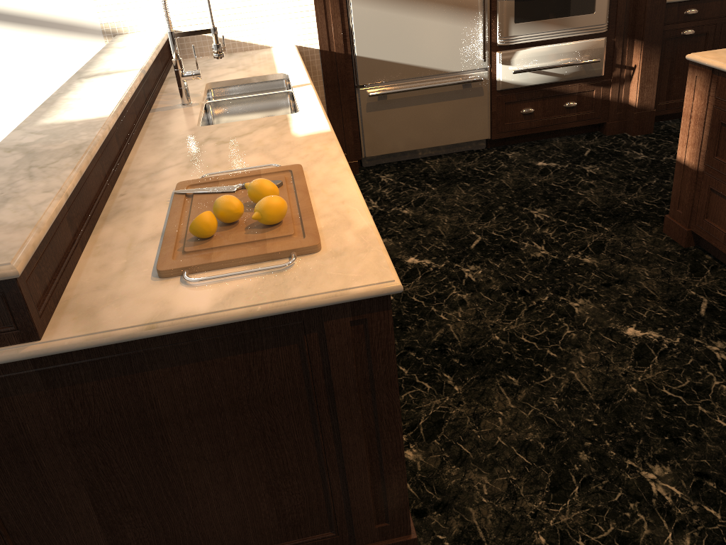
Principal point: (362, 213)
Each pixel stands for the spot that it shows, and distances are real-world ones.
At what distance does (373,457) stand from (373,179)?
8.98 feet

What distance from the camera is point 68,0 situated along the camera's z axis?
3550 millimetres

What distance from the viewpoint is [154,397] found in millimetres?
1388

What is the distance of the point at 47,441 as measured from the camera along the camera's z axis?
1386mm

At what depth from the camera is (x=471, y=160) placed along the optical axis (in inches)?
170

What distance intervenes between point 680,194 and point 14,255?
9.46 feet

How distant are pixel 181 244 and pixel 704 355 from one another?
6.45ft

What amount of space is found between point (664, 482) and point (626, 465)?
11 centimetres

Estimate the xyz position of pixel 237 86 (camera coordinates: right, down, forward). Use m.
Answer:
(-0.64, -0.65, 3.20)

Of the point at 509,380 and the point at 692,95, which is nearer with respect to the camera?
the point at 509,380

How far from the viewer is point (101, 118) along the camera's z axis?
203 centimetres

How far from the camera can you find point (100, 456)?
56.3 inches

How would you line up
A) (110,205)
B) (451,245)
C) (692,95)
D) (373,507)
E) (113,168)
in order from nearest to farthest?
(373,507), (110,205), (113,168), (692,95), (451,245)

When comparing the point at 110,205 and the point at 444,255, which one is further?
the point at 444,255

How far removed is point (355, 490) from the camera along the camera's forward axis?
5.21 ft

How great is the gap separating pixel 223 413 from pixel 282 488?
0.29 metres

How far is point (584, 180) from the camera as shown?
12.6 feet

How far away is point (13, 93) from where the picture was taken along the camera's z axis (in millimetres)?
3705

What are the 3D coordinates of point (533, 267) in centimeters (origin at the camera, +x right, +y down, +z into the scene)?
(82, 26, 302)

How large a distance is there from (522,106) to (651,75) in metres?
0.90

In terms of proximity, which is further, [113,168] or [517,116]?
[517,116]

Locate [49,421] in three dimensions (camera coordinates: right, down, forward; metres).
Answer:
(-0.68, 0.45, 1.37)

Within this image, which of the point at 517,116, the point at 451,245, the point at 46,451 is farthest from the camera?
the point at 517,116
